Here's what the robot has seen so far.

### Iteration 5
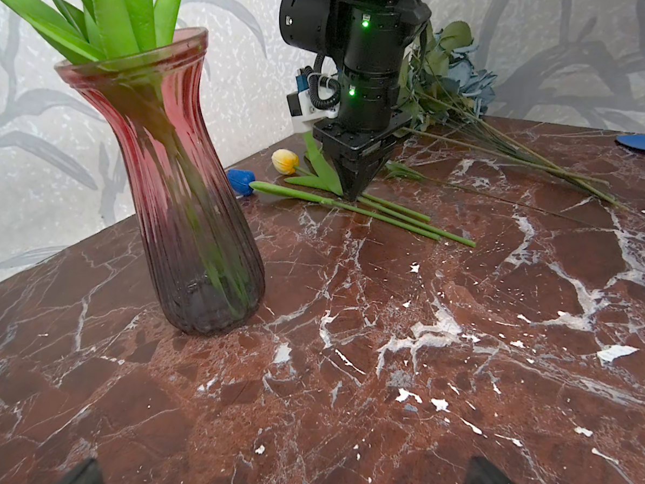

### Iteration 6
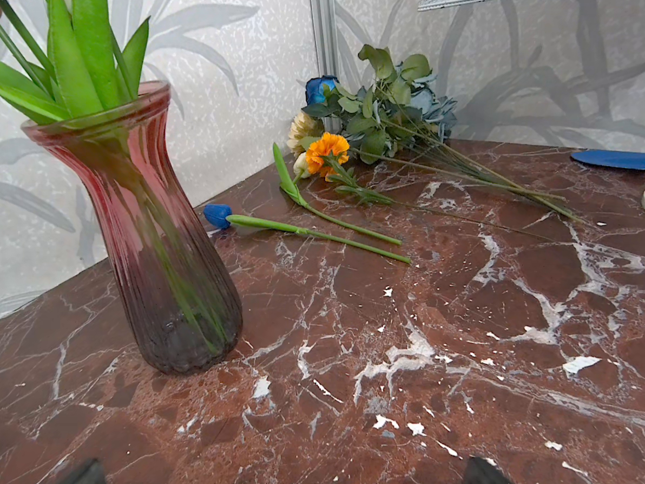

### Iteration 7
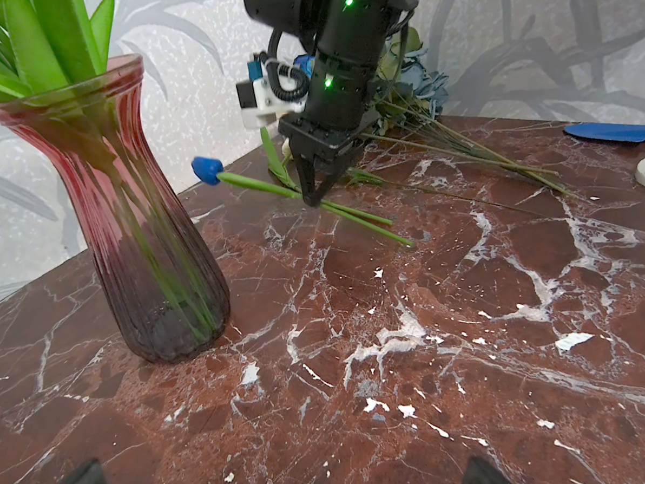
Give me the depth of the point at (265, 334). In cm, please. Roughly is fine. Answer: 33 cm.
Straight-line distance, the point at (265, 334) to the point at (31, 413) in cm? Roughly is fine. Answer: 22 cm.
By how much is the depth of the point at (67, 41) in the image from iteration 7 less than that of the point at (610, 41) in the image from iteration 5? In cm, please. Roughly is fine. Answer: 39 cm.
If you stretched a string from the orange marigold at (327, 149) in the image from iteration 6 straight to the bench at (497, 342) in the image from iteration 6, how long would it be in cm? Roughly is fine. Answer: 39 cm.
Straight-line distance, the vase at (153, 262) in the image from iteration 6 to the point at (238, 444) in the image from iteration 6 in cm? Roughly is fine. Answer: 15 cm.
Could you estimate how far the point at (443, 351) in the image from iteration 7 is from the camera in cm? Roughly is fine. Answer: 29 cm.
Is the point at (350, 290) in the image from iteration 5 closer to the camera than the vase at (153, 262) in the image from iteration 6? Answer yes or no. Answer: No.
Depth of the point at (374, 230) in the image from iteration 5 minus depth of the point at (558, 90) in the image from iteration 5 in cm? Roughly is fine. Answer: -21 cm.
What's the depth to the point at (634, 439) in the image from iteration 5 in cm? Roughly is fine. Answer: 23 cm.
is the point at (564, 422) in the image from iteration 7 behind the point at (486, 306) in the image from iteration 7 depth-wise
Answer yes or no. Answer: No.
